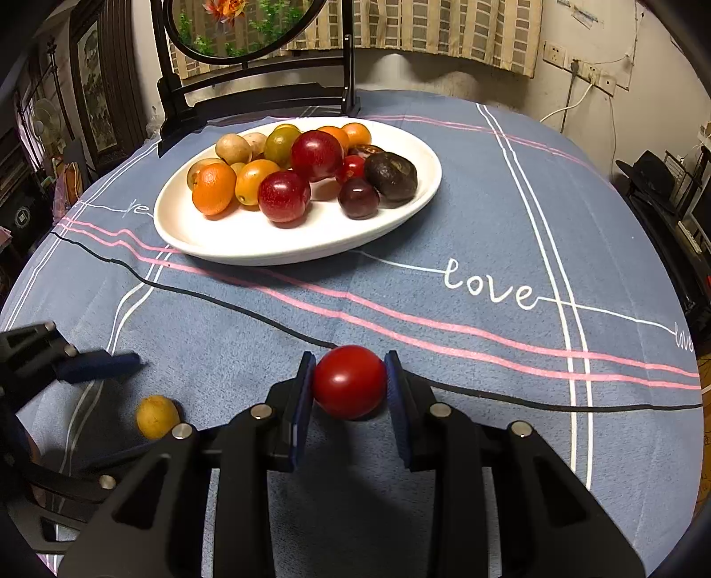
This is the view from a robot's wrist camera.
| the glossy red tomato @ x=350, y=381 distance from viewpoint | 0.104 m. |
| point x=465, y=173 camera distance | 0.238 m. |
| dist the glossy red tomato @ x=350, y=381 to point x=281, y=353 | 0.053 m. |
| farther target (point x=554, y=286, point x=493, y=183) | Point x=493, y=183. |
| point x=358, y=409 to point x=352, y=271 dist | 0.093 m. |
